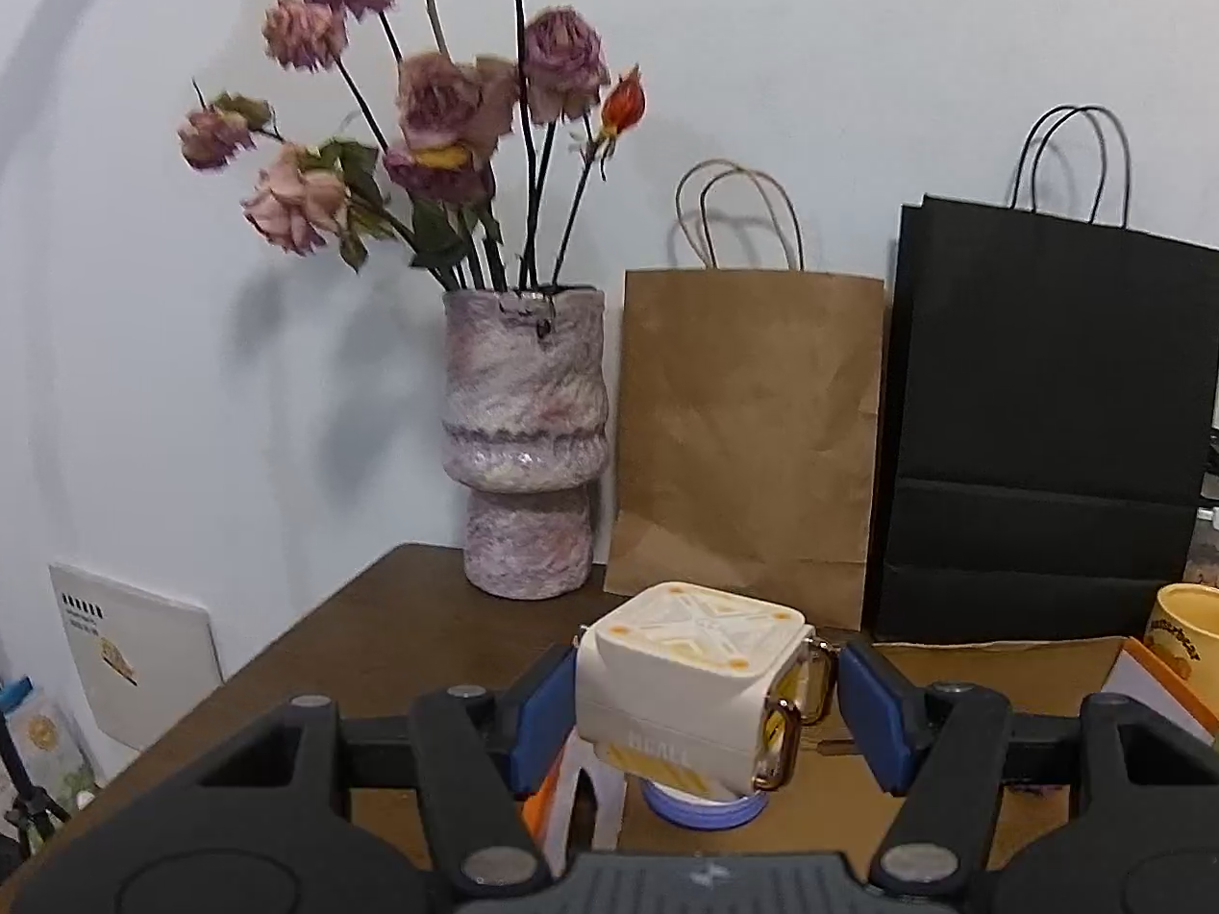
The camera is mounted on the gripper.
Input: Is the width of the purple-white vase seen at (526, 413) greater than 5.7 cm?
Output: yes
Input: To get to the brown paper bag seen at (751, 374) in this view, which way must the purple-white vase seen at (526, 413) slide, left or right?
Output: right
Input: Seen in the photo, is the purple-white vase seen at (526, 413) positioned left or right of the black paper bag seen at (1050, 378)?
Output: left
